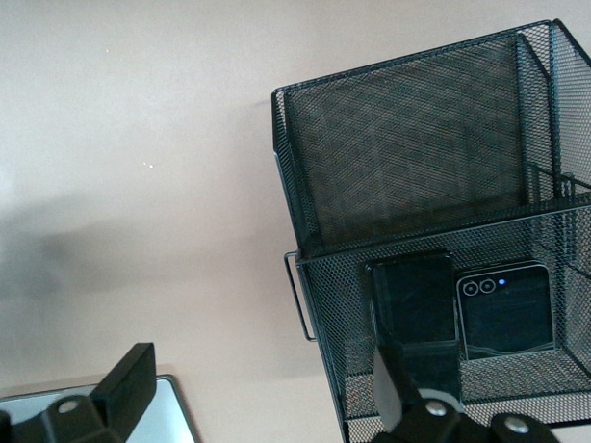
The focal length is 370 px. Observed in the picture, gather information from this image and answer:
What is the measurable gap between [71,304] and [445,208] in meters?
0.510

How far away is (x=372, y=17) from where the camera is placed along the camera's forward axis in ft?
1.234

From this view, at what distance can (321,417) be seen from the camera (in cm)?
53.1

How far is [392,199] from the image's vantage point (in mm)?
429

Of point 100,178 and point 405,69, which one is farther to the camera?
point 100,178

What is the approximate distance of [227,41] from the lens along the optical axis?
0.396m

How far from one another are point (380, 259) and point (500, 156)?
0.678 ft

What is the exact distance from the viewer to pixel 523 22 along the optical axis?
365 millimetres

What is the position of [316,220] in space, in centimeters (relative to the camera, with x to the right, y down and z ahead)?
(2.4, -0.2, 44.3)

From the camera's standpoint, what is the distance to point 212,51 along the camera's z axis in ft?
1.312

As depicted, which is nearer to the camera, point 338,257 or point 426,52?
point 338,257

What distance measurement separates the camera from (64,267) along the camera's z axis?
49.8cm

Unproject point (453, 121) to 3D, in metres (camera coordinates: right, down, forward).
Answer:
(0.169, -0.107, 0.397)

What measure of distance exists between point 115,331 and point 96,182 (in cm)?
21.4

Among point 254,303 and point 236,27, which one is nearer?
point 236,27

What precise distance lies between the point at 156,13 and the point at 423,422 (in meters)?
0.444

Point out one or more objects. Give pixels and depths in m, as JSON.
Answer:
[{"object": "long slab", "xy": [413, 309], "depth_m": 0.317}]

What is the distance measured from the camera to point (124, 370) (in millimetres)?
126
